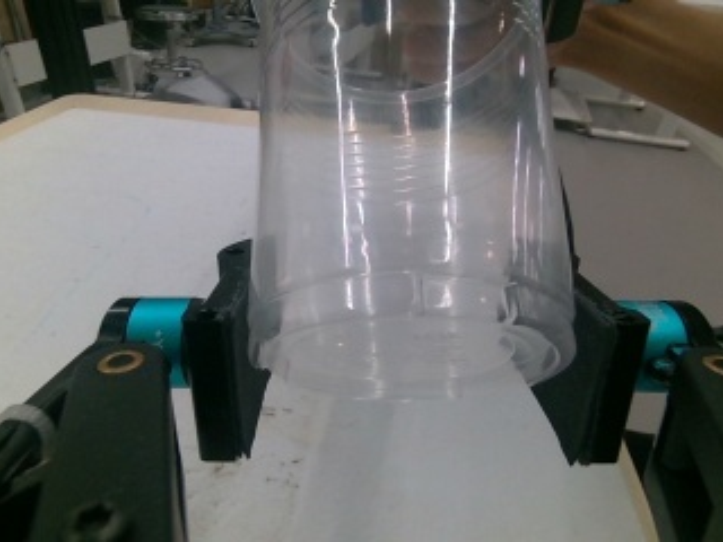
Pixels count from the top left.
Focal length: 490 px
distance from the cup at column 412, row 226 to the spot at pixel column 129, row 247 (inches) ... 12
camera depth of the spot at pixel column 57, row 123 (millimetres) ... 510
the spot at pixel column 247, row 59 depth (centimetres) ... 338
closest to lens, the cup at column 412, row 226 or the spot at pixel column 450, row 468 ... cup at column 412, row 226
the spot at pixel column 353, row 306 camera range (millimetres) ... 73
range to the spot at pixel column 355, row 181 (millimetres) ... 78
